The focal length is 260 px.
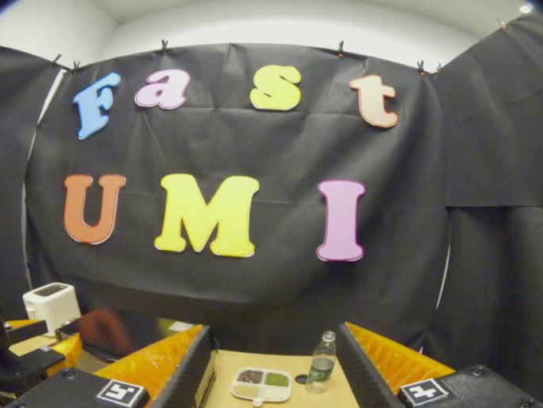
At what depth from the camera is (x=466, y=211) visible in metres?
0.687

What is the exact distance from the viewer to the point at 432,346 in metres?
0.666

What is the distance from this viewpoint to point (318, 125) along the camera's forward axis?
85.2cm

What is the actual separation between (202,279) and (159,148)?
1.791ft

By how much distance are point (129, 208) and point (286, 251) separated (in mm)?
572

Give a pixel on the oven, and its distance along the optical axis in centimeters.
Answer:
[131,330], 46.1 centimeters

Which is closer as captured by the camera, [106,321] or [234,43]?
[106,321]

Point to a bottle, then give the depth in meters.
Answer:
(321,372), 0.478 meters

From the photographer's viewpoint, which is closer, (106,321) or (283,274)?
(106,321)

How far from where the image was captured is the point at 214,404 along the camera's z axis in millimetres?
413

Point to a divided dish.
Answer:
[261,384]

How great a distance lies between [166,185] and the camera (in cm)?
82.7

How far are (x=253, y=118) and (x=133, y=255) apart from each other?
0.691m

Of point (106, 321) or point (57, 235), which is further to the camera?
point (57, 235)

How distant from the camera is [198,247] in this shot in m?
0.803

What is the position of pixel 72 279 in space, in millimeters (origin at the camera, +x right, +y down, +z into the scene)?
(-818, 323, 754)

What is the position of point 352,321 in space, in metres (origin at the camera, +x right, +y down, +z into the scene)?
(0.285, 0.457, 0.768)

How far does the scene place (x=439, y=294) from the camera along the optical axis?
75.1 centimetres

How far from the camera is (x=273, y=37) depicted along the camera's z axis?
920 mm

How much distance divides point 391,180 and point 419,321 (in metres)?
0.608
